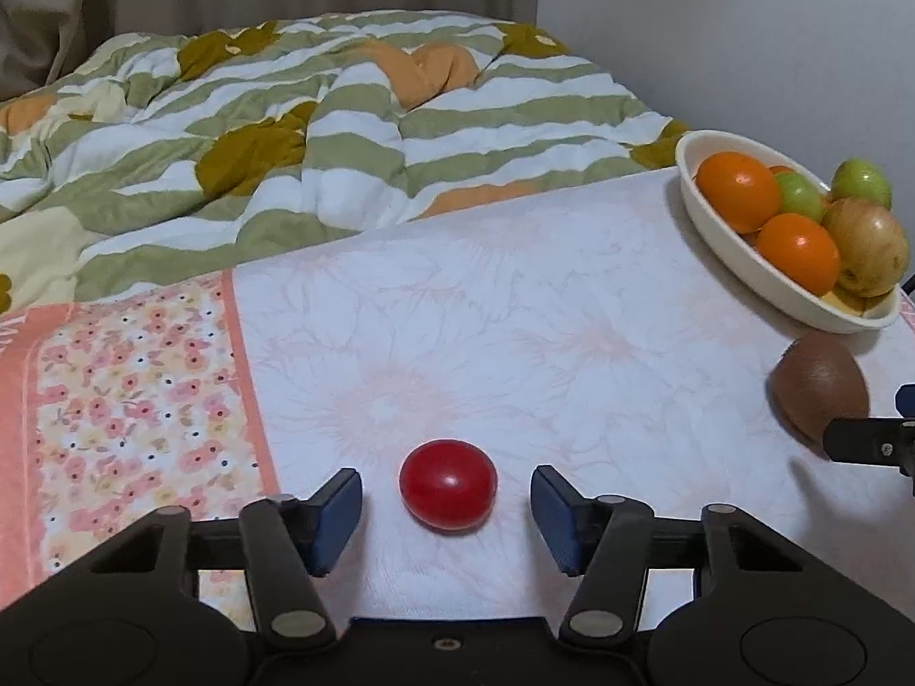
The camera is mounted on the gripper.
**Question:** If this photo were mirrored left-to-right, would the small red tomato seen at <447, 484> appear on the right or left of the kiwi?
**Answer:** right

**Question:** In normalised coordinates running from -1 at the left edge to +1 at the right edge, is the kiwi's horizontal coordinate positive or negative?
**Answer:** positive

